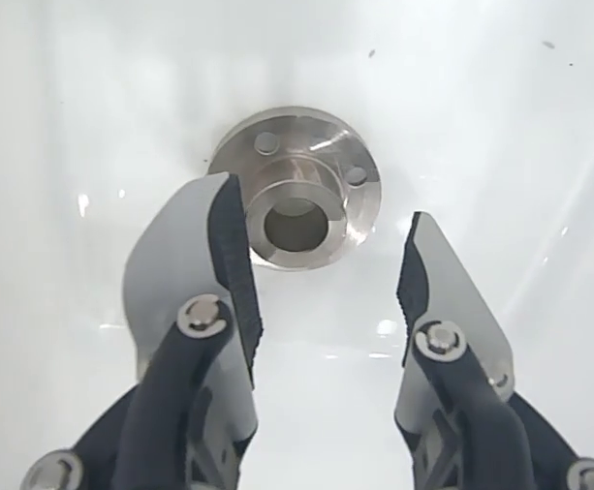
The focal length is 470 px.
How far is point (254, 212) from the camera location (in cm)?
13.5

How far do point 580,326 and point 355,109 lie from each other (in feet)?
0.48

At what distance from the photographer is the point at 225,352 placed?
85 millimetres

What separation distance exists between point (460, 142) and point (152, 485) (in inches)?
5.13

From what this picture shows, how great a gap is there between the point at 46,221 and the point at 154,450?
0.12 metres

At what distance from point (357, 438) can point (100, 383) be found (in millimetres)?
125

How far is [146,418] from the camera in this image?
0.07 m

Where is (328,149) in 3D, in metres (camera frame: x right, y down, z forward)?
(0.009, -0.028, 0.137)

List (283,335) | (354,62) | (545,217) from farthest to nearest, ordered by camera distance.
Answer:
(283,335)
(545,217)
(354,62)

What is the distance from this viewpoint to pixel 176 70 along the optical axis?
13.4cm

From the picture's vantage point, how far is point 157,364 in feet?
0.27

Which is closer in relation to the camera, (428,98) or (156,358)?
(156,358)

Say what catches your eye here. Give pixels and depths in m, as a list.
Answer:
- flange [301, 164]: 0.134 m

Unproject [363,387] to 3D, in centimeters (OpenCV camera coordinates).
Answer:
(3.1, 6.6, 21.4)

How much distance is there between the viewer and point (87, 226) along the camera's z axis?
16.1 cm

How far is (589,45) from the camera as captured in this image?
13.3 cm

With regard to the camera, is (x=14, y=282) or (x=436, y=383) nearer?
(x=436, y=383)

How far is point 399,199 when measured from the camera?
160mm
